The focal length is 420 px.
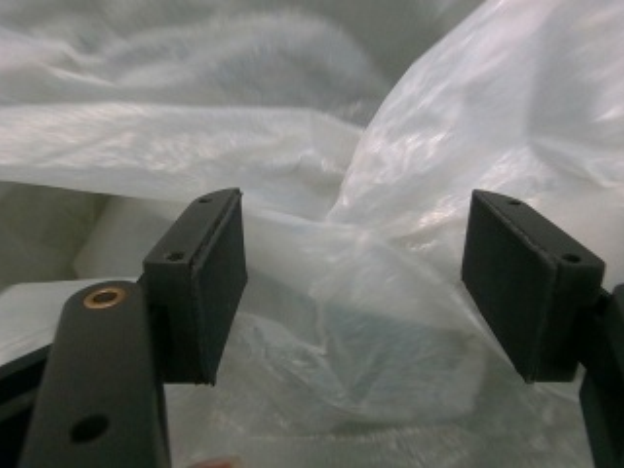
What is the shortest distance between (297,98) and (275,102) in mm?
16

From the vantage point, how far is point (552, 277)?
75mm

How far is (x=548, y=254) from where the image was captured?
78 mm

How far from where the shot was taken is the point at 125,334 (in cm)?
6.6

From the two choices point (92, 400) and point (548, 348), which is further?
point (548, 348)

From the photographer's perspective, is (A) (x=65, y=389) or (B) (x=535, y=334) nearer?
(A) (x=65, y=389)

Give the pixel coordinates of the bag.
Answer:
[357,293]

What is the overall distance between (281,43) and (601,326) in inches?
11.87

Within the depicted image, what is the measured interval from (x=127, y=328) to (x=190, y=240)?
0.074 ft

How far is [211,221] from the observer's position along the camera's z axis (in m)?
0.093

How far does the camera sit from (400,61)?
327mm

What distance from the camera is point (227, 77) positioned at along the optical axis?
1.017 ft

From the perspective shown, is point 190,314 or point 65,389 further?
point 190,314

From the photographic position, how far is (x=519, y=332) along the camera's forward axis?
0.283 ft

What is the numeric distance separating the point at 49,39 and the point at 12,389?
32.6 cm

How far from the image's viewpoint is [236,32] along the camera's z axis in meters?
0.318

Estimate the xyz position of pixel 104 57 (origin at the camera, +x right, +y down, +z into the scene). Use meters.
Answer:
(-0.150, -0.128, 0.311)

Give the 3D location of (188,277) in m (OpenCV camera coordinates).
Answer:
(-0.022, 0.008, 0.077)
